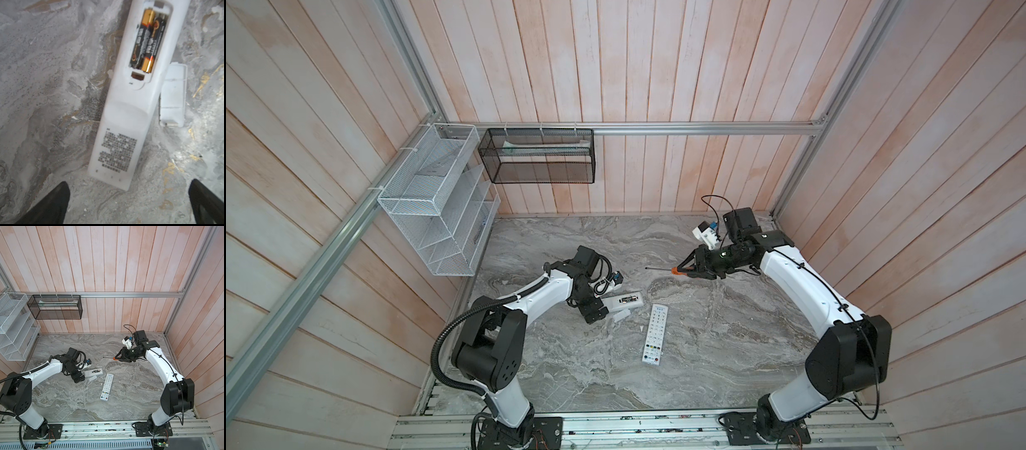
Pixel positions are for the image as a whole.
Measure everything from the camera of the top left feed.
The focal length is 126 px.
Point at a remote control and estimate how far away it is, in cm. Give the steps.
Position in the image: (128, 116)
Edge pixels: (111, 80), (159, 95)
Size in pixels = sqrt((159 - 111)^2 + (95 - 80)^2) = 50 px
Actual size: about 4.7 cm
Distance from the camera = focal length * actual size / size in pixels = 126 * 4.7 / 50 = 11.8 cm
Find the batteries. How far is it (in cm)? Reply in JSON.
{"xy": [147, 36], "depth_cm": 11.1}
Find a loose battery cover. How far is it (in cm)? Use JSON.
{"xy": [173, 97], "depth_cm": 13.2}
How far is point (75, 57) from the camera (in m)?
0.135
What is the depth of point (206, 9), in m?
0.120
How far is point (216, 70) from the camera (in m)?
0.127
